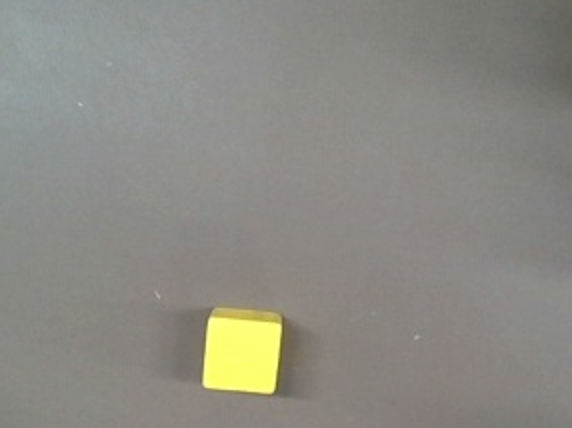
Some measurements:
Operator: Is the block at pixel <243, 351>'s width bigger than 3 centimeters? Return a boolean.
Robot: true
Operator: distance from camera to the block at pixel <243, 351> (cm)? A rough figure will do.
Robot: The range from the camera to the block at pixel <243, 351> is 52 centimeters.
